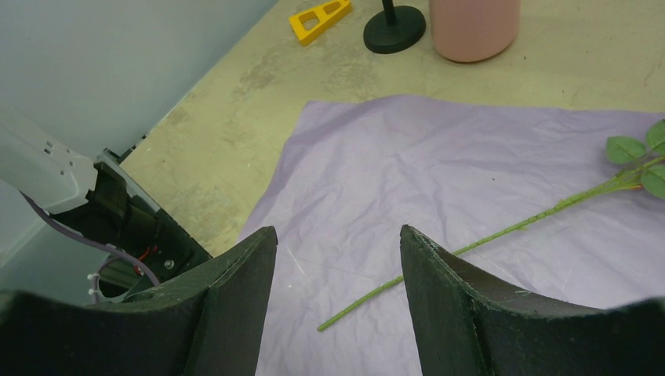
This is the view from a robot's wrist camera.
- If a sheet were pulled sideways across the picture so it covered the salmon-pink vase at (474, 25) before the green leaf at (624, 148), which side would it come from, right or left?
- left
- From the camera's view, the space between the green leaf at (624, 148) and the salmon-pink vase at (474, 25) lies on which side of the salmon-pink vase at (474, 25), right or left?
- right
